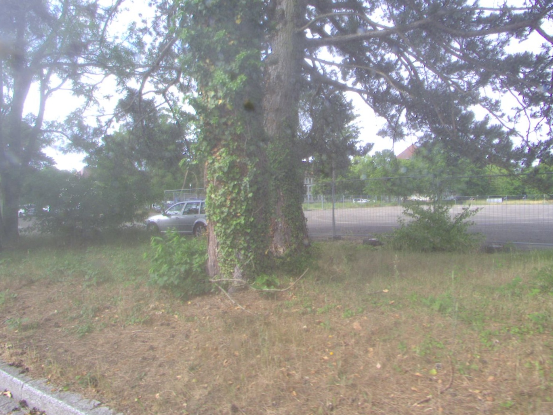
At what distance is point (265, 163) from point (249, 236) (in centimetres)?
95

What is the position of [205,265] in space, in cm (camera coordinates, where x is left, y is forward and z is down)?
(89, 496, 70)

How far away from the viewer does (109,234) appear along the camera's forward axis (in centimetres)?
1271

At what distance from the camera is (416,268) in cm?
651

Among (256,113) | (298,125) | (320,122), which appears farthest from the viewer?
(320,122)

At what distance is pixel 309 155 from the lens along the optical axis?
49.5 feet

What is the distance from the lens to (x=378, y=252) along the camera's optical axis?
9346 millimetres

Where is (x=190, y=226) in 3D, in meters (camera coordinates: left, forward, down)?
(3.11, 14.36, 0.69)

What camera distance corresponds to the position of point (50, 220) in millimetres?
11420

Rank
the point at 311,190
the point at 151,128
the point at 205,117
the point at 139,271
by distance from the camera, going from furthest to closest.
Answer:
the point at 311,190 → the point at 151,128 → the point at 139,271 → the point at 205,117

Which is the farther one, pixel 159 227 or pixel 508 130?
pixel 159 227

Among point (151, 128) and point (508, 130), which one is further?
point (151, 128)

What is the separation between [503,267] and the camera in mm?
5935

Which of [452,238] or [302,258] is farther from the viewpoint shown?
[452,238]

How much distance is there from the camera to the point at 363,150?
50.0 ft

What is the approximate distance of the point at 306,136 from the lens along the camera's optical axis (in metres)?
13.9

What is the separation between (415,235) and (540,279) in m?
4.61

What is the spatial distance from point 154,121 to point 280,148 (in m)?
5.44

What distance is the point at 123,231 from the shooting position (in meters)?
12.7

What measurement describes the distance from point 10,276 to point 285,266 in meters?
4.44

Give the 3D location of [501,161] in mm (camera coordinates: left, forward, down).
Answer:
(-5281, 8900, -1041)

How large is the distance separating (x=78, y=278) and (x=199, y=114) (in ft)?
11.4

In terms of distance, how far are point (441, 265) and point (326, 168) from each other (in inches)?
338
